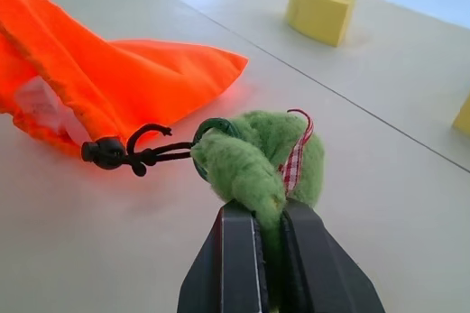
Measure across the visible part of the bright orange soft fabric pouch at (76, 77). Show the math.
Physical size: about 7.5 cm
Endpoints: (54, 145), (92, 32)
Size in the image = sqrt((92 - 54)^2 + (145 - 32)^2) = 119 px
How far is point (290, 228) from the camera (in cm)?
7.4
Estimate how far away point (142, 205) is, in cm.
19.6
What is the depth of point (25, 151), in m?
0.226
